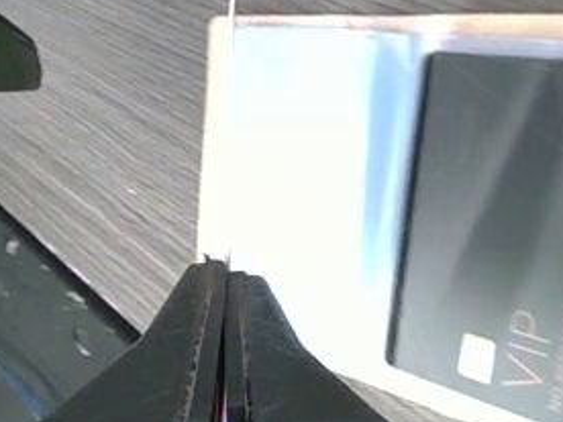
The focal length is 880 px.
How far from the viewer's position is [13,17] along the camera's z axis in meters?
0.394

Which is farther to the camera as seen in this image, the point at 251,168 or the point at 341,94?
the point at 251,168

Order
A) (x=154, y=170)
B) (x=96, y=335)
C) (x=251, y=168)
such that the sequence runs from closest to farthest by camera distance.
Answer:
1. (x=251, y=168)
2. (x=154, y=170)
3. (x=96, y=335)

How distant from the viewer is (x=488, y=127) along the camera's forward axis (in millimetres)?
222

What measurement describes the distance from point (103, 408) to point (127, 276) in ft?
0.834

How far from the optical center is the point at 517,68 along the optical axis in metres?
0.217

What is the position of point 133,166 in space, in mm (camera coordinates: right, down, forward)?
(-57, -17, 333)

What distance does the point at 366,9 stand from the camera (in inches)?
10.06

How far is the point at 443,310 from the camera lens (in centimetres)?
23.1

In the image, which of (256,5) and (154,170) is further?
(154,170)

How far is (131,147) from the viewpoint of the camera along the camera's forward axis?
0.334 meters

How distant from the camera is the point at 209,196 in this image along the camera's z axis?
0.975 ft

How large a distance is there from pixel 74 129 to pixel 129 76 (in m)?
0.042

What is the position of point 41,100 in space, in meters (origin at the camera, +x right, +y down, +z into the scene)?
(-0.105, -0.048, 0.379)

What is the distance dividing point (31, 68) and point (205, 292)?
4.58 inches

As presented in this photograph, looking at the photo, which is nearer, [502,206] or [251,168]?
[502,206]

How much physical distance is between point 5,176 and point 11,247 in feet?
0.109

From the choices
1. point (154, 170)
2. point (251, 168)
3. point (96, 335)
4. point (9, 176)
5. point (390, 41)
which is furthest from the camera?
point (9, 176)

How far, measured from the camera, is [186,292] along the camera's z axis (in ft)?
0.425

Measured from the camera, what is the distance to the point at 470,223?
0.225 metres

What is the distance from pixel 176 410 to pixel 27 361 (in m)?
0.325

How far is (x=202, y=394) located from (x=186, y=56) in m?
0.233

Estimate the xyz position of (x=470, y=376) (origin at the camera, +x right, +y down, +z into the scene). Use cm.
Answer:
(4.7, 4.2, 22.7)
